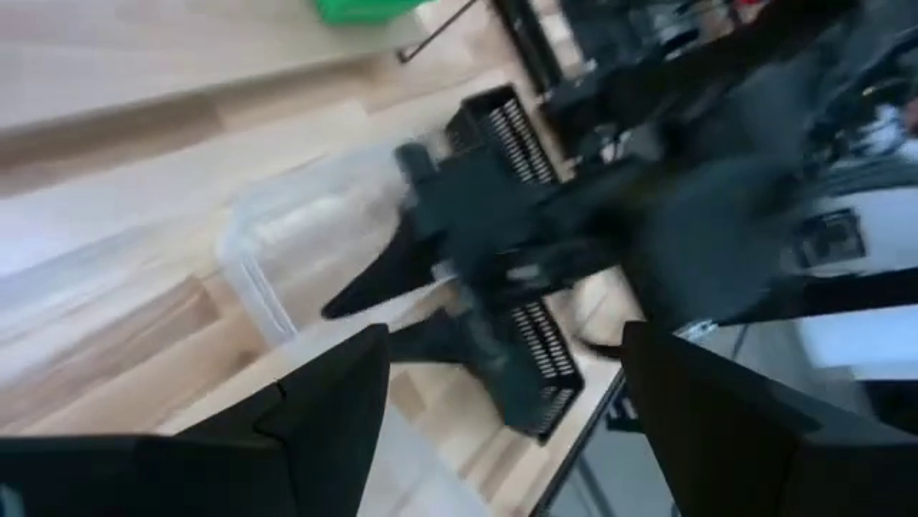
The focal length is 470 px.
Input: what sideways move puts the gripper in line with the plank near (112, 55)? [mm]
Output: I'd say 247 mm to the left.
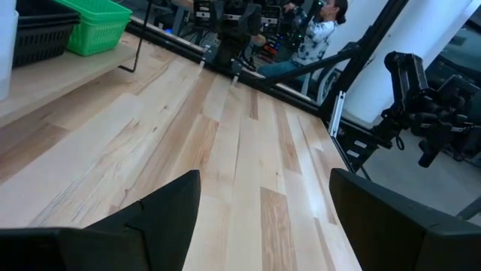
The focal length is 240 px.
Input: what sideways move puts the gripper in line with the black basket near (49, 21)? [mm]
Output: I'd say 238 mm to the left.
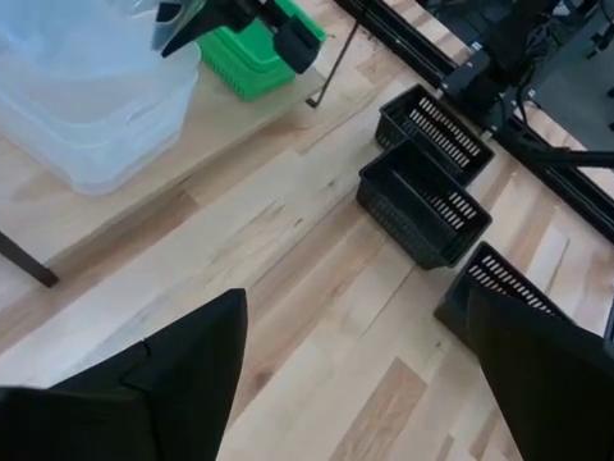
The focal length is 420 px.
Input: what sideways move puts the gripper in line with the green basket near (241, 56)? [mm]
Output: I'd say 95 mm to the left.
